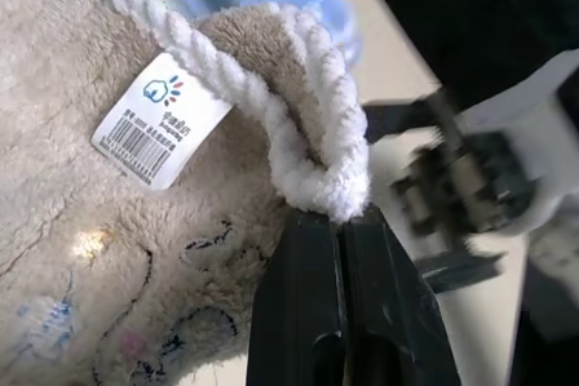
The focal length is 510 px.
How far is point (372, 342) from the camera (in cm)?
7.5
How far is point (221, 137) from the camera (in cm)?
14.1
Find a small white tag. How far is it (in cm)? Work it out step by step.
Position in the image: (162, 119)
Edges: (123, 169), (196, 79)
Apparent size = √((196 − 123)² + (169 − 79)²) = 116 px
Real size ≈ 3.3 cm
Depth = focal length × real size / apparent size = 510 × 3.3 / 116 = 14.5 cm
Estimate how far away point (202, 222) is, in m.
0.14
